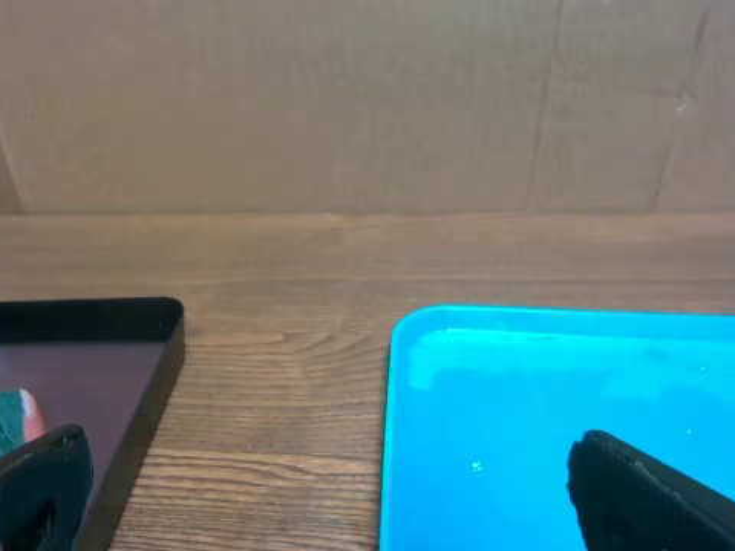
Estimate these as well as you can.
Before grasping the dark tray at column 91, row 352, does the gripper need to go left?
yep

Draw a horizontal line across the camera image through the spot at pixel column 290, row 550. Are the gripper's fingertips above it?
Yep.

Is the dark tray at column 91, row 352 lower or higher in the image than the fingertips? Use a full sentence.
In the image, the dark tray at column 91, row 352 appears higher than the fingertips.

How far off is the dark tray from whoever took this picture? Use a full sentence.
The estimated depth of the dark tray from the camera is 39.0 cm.

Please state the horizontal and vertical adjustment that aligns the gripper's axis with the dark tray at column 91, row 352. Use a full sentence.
The alignment correction needed for the dark tray at column 91, row 352 in gripper coordinates is 19.0 cm left and 15.3 cm down.

